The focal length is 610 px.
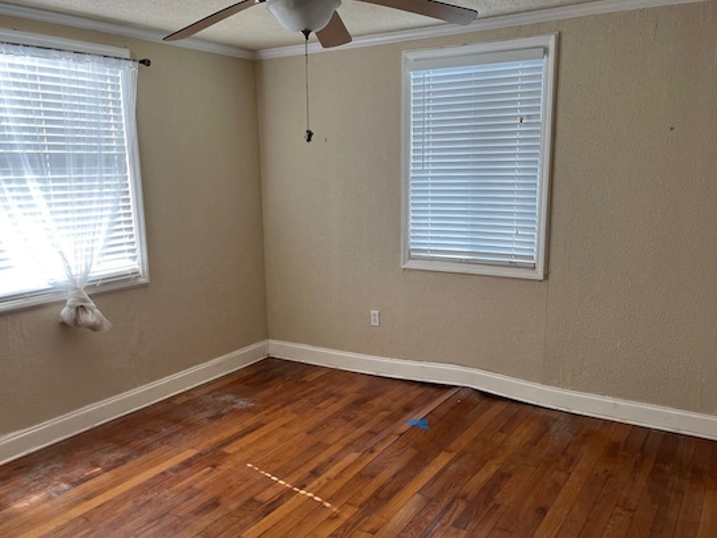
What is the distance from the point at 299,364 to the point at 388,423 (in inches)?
50.2

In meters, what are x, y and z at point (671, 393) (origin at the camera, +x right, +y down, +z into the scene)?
(1.75, 0.70, 3.40)

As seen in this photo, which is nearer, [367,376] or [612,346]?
[612,346]

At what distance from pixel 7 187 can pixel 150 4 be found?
3.85ft

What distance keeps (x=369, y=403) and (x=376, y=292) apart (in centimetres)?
82

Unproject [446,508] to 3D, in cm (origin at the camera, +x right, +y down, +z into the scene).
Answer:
(40, 108, 273)

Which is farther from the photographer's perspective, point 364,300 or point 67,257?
point 364,300

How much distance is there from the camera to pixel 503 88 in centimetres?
369

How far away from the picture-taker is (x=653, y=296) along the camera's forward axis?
11.1 feet

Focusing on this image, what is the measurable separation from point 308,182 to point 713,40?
2.63m

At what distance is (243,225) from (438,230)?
1.50 meters

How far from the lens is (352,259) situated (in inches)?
174

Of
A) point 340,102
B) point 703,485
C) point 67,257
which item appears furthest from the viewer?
point 340,102

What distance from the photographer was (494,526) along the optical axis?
102 inches

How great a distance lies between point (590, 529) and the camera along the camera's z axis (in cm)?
255

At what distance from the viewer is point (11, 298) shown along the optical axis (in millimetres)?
3189

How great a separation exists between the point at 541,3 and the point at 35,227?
9.66ft

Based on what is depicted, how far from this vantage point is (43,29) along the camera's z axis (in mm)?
3222

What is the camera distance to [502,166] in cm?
376

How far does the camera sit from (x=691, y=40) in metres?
3.13

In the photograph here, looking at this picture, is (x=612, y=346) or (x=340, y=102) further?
(x=340, y=102)

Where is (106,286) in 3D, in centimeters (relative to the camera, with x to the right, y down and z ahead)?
(-150, 10, 364)

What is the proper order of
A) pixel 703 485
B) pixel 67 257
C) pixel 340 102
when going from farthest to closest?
pixel 340 102, pixel 67 257, pixel 703 485
